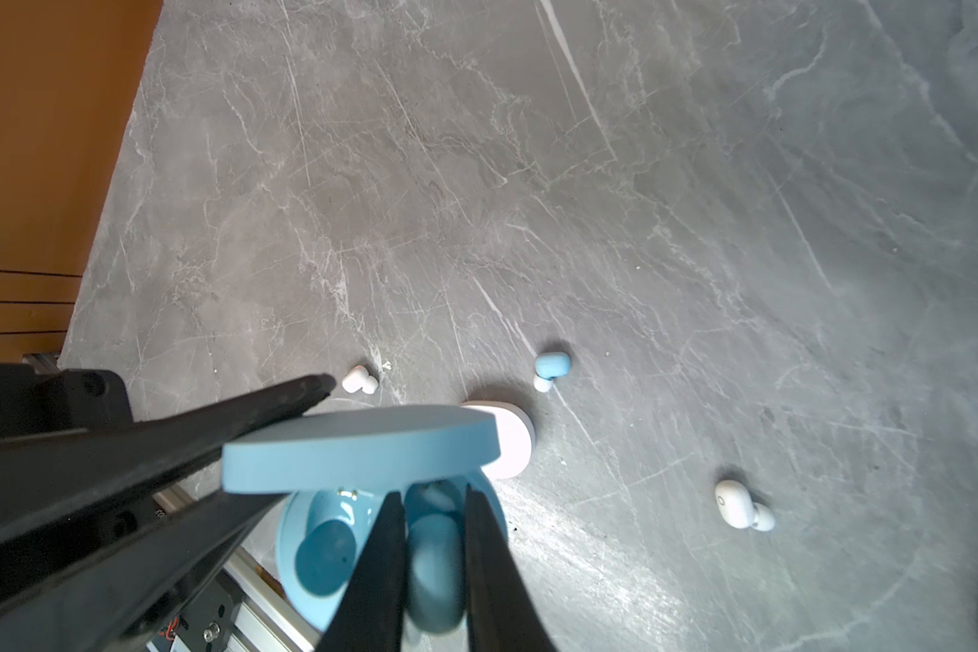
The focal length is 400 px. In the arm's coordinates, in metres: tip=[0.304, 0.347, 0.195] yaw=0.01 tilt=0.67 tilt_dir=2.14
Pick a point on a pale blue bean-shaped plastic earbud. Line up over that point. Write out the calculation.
Pale blue bean-shaped plastic earbud: at (433, 562)
Going straight down, the gripper lands at: (547, 395)
Offset right in the image ≈ 0.007 m, ignoring height (the point only appears left of the landing spot because of the viewpoint)
Offset up in the image ≈ 0.001 m
Image right, in the arm's axes = (cos(yaw), sin(yaw)) = (cos(0.01), sin(0.01)) = (1.000, 0.010)
Image up, in the arm's axes = (-sin(yaw), cos(yaw)) = (-0.010, 1.000)
Move = offset right * image right + offset up * image up = 0.007 * (1.000, 0.010) + 0.001 * (-0.010, 1.000) = (0.007, 0.001) m
Target = tip + move = (0.304, 0.347) + (0.007, 0.001) = (0.311, 0.348) m
Length of the move = sqrt(0.007^2 + 0.001^2) = 0.007 m
Already lined up (within 0.02 m)? 0.007 < 0.02, so yes
